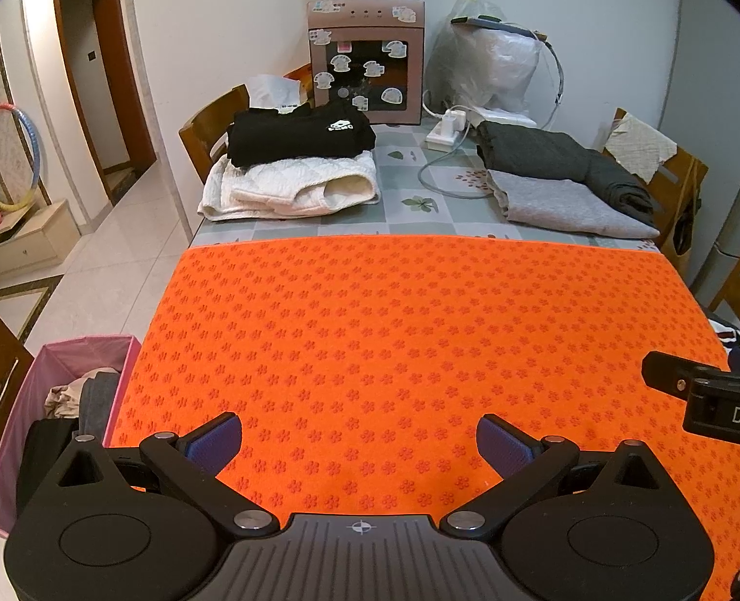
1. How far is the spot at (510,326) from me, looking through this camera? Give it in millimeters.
Roughly 379 millimeters from the viewpoint.
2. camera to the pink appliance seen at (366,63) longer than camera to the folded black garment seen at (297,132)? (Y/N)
Y
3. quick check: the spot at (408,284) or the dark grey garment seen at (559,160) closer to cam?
That's the spot at (408,284).
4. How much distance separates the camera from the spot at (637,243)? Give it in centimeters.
The spot at (637,243) sits about 51.2 centimeters away.
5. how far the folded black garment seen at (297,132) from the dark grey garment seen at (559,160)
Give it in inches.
Straight line: 18.2 inches.
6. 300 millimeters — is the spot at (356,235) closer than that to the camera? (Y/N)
N
